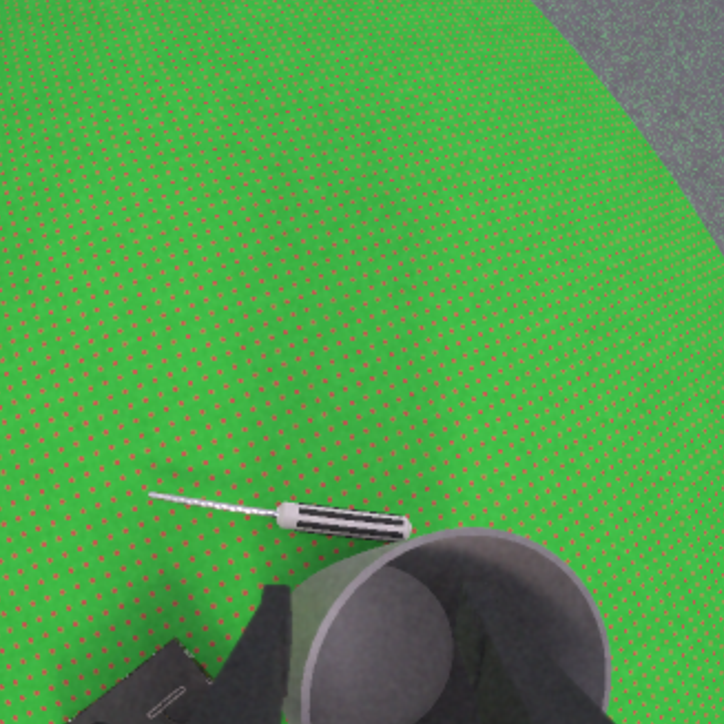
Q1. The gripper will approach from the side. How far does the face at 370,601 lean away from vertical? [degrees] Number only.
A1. 90

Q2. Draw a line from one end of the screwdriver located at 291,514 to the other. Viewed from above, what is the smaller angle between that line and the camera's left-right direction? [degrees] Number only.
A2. 5

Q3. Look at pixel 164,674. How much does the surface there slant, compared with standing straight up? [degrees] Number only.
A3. 90

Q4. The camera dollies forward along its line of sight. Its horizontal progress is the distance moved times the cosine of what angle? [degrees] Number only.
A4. 65

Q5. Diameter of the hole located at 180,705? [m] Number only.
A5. 0.017

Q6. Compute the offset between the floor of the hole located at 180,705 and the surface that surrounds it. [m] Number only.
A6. 0.003

